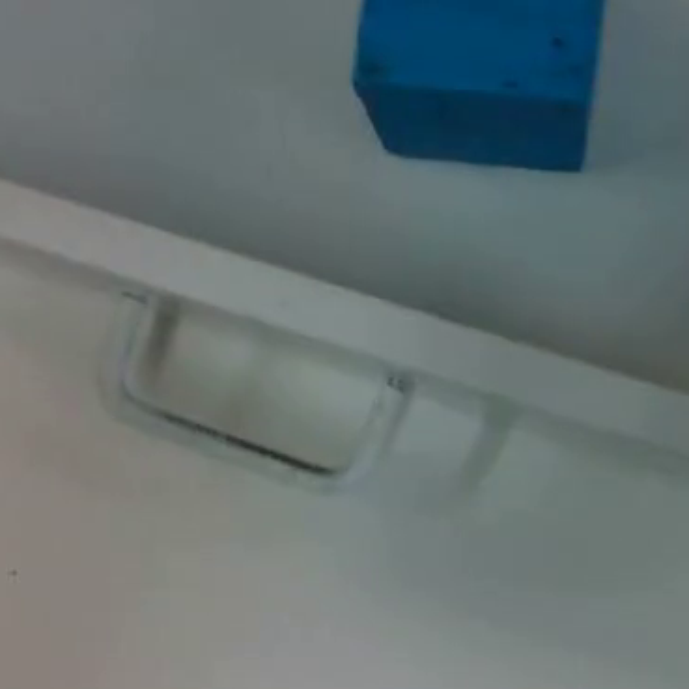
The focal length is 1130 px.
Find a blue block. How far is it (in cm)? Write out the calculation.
Position in the image: (484, 83)
Opposite edges: (356, 68), (592, 86)
Size in pixels = √((592 - 356)² + (86 - 68)²) = 237 px
Actual size ≈ 5.2 cm
Distance from the camera = focal length × actual size / size in pixels = 1130 × 5.2 / 237 = 24.8 cm
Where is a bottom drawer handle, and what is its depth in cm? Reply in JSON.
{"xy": [144, 316], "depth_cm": 30.3}
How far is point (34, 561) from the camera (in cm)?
29.3
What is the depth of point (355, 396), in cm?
29.7
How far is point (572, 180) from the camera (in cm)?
30.5
